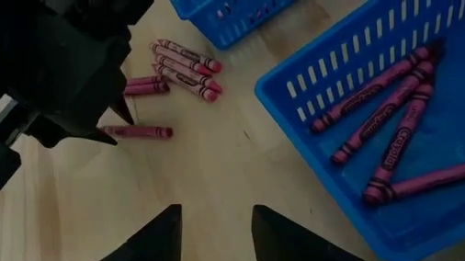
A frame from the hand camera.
(1) Looking down the gripper's axis, how far ahead of the tips is the blue tray located at [410, 228]? Answer in mm.
Solution: 41
(2) Looking down the gripper's axis, how far ahead of the tips is the magenta crayon located at [177, 78]? Answer in mm.
Solution: 187
(3) Looking down the gripper's axis, how far ahead of the tips is the maroon crayon located at [423, 72]? Answer in mm.
Solution: 88
(4) is it lined up with the blue tray located at [410, 228] within 50mm or not
Solution: nope
(5) Do I correct left or right to get aligned with the magenta crayon located at [177, 78]?
Solution: left
(6) For alignment with the maroon crayon located at [423, 72], how should the TCP move across and up or down in its own frame? Answer in mm. Positive means right and down.
Solution: (126, -49)
